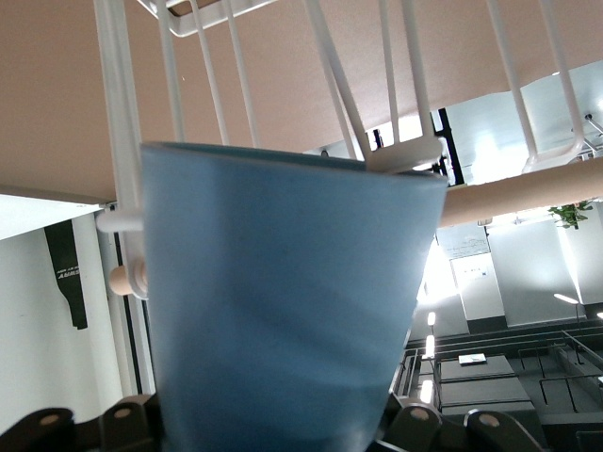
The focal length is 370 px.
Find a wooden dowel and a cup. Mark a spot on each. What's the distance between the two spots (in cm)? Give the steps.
Wooden dowel: at (529, 193), depth ≈ 12.4 cm
Cup: at (283, 302), depth ≈ 7.8 cm
Difference in the image plane ≈ 8.6 cm
Depth difference = 12.4 - 7.8 = 4.6 cm
Total distance = √(difference in the image plane² + depth difference²) = √(8.6² + 4.6²) = 9.8 cm
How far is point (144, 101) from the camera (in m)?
0.340
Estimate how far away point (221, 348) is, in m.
0.083
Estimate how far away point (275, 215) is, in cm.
7.1
